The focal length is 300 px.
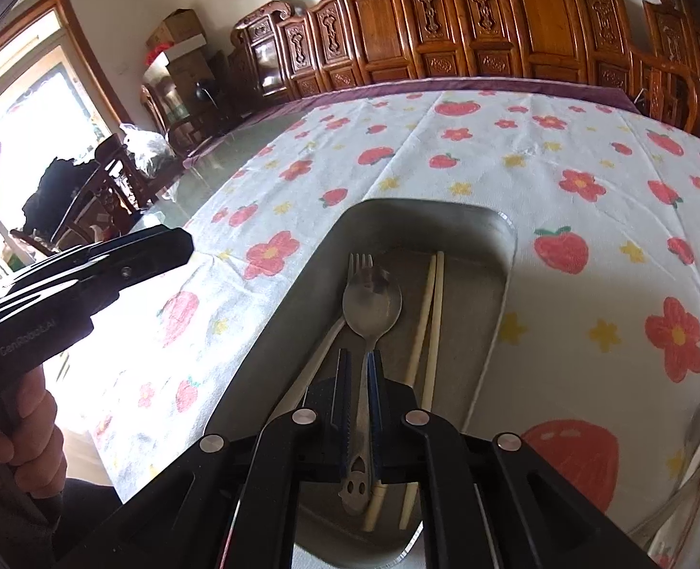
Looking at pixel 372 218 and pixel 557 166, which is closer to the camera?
pixel 372 218

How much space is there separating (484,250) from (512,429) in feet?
0.400

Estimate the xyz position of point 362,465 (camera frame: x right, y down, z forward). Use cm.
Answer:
(0.7, 10.3, 14.6)

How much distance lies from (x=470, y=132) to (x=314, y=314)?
331 mm

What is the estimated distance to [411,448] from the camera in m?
0.070

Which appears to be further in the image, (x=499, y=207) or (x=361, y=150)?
(x=361, y=150)

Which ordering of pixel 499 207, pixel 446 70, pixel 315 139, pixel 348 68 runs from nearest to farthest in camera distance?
pixel 499 207 < pixel 315 139 < pixel 446 70 < pixel 348 68

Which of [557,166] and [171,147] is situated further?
[171,147]

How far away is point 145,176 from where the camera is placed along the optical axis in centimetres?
134.2

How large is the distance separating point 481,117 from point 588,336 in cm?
36.8

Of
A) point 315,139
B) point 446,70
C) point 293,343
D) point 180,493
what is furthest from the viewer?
point 446,70

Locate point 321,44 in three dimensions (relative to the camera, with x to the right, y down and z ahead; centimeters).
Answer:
(-14.6, -116.0, 108.1)

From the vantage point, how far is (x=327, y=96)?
46.56 inches

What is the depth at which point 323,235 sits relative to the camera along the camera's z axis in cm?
29.6

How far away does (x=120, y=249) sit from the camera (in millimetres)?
99

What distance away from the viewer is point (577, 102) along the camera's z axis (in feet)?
1.106

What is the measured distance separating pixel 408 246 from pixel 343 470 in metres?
0.189

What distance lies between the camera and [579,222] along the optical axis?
0.198 m

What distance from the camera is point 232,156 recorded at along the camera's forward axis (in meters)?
0.629

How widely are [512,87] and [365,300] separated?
97.2 cm

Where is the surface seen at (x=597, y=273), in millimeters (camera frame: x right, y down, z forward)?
(186, -8, 166)

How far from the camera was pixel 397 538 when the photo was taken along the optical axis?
115 mm

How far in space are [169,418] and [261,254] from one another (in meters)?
0.196
